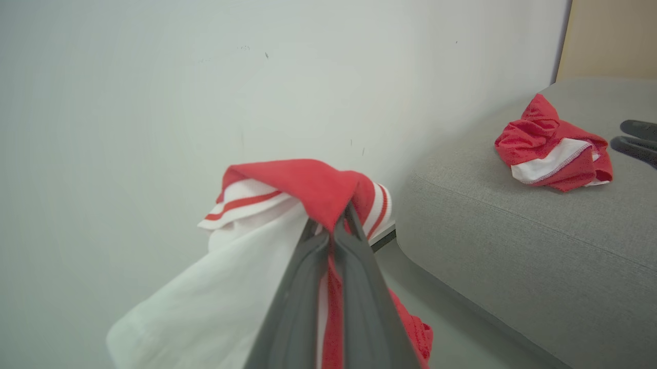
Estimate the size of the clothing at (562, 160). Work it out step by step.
Real span ≈ 15.3 cm
Endpoints: (509, 123), (595, 184)
Apparent span = √((595 − 509)² + (184 − 123)²) = 105 px
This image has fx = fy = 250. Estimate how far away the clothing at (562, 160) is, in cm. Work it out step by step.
Distance = focal length × real span ÷ apparent span = 250 × 15.3 ÷ 105 = 36.4 cm
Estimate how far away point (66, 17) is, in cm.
26.6
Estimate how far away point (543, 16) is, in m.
0.87
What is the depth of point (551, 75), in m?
1.09
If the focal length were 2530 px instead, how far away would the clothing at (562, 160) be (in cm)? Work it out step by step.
Distance = focal length × real span ÷ apparent span = 2530 × 15.3 ÷ 105 = 368.7 cm
